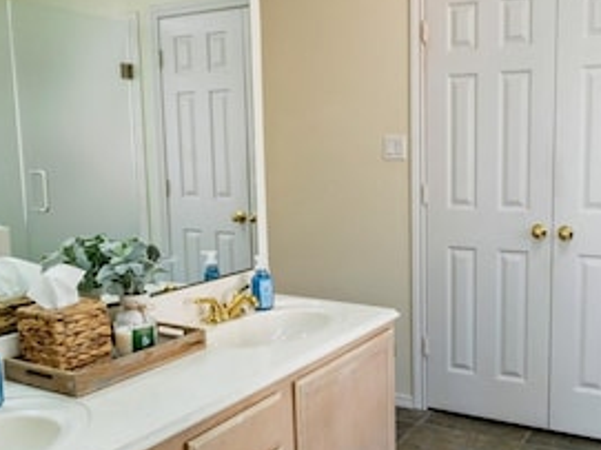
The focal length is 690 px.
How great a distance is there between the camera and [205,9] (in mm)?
2351

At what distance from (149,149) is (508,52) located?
1.67 metres

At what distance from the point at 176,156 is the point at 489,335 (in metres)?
1.73

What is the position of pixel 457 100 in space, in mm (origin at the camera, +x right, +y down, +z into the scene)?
(740, -570, 3167)

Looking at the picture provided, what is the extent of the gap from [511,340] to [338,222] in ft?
3.50

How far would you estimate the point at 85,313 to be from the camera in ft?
5.68

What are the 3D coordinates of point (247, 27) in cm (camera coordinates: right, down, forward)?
(-17, -68, 251)

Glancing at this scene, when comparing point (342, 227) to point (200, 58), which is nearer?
point (200, 58)

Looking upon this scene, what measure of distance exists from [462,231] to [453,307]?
1.24 ft

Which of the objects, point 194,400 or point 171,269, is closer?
point 194,400

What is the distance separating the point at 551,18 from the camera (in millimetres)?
2881

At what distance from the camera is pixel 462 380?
3266 mm

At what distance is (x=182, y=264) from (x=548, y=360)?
1.73 metres

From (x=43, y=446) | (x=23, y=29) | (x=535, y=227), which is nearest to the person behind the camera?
(x=43, y=446)

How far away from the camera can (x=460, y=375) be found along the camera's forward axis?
3273 mm

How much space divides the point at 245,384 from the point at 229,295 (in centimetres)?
81

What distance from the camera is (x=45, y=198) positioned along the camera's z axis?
1859 mm

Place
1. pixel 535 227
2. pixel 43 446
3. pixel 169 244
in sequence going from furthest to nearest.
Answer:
pixel 535 227 > pixel 169 244 > pixel 43 446

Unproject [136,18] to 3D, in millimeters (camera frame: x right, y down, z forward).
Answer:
(-460, -591, 2139)

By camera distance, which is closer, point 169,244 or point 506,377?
point 169,244

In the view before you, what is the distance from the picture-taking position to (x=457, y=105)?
3.17 meters

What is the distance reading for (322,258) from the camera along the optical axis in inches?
143

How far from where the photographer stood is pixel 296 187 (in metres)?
3.69
